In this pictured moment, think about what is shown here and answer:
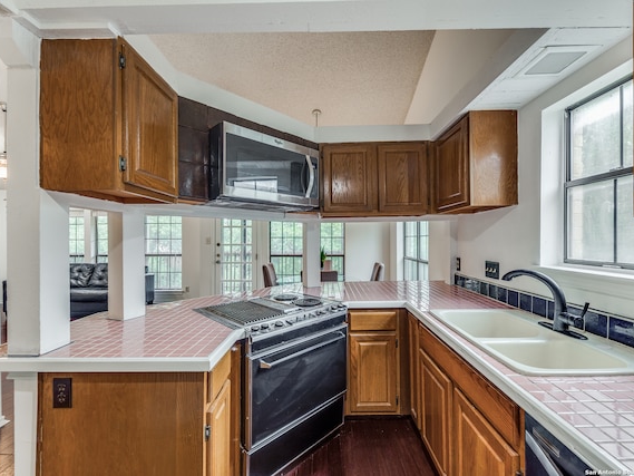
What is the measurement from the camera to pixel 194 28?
1161 mm

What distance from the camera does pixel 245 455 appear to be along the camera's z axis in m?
1.55

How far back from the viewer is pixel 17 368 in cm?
117

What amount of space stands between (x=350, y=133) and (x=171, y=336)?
184 centimetres

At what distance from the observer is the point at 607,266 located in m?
1.38

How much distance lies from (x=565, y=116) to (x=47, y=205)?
251cm

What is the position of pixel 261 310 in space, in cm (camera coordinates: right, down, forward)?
(-34, 45, 190)

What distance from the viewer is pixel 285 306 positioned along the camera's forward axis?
79.5 inches

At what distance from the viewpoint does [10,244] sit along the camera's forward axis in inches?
47.1

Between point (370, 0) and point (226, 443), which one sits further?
point (226, 443)

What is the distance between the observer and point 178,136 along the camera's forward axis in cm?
162

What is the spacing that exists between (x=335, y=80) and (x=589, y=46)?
2.37 metres

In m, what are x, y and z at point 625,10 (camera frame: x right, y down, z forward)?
(1.06, -0.78, 1.02)

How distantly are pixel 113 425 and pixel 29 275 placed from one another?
659mm

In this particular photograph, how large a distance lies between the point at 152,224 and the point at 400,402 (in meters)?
5.60

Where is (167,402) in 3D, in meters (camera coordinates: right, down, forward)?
(-0.58, 0.65, 1.21)

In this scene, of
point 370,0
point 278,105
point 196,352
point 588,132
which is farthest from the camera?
point 278,105

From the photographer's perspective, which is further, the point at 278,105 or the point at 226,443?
the point at 278,105

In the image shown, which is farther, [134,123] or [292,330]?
[292,330]

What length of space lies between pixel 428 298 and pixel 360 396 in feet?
2.80

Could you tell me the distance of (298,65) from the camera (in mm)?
2944

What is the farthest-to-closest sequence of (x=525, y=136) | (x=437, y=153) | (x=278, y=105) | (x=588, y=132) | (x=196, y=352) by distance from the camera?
(x=278, y=105) → (x=437, y=153) → (x=525, y=136) → (x=588, y=132) → (x=196, y=352)

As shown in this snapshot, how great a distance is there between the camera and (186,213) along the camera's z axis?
2.00 metres
